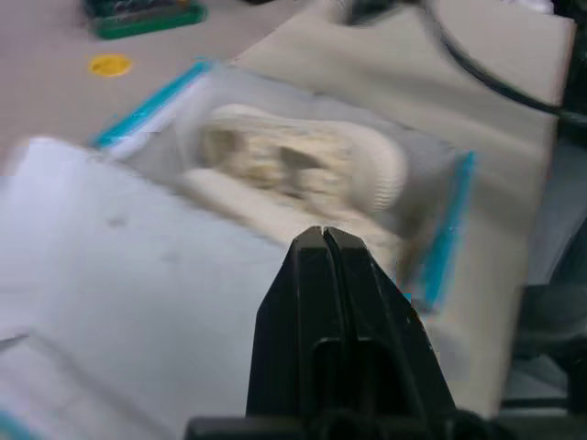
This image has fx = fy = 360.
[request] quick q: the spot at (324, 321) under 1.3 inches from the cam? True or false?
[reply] False
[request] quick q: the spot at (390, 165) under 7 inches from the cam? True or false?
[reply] False
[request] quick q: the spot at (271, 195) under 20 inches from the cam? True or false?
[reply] True
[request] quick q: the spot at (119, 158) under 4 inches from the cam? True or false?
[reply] False
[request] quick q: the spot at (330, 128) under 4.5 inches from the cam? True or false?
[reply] False
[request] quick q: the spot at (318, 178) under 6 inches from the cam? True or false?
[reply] False
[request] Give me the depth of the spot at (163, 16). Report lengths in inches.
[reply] ~18.4 inches
